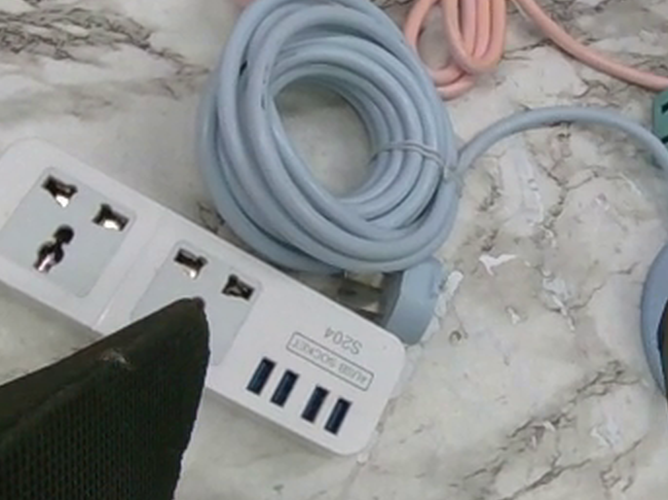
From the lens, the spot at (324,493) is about 33.5 centimetres away.
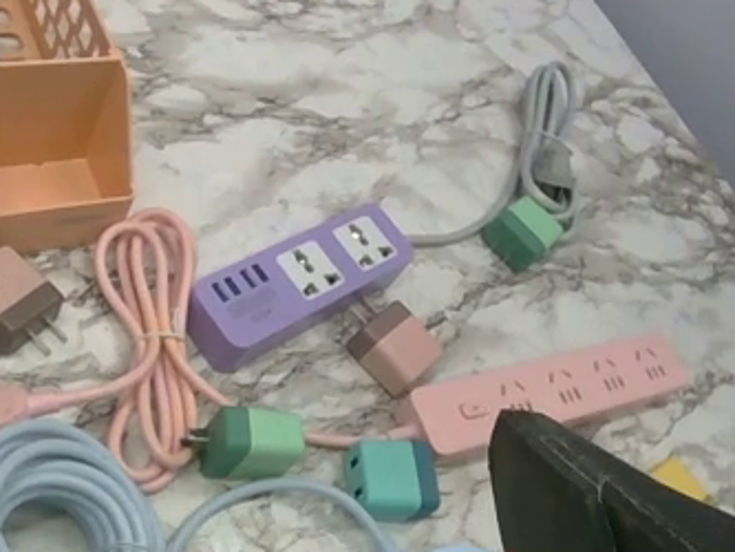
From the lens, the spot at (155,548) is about 43.5 centimetres away.
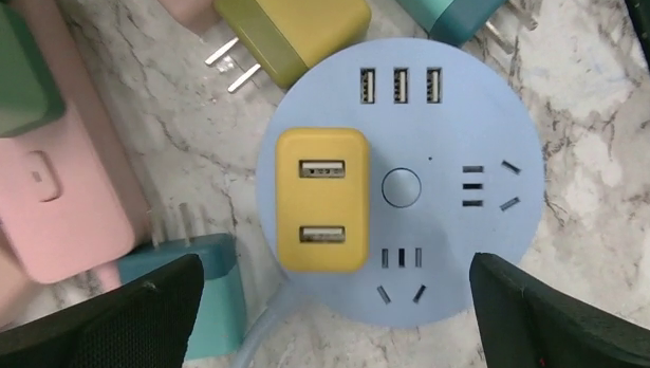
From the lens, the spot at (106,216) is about 17.5 centimetres away.
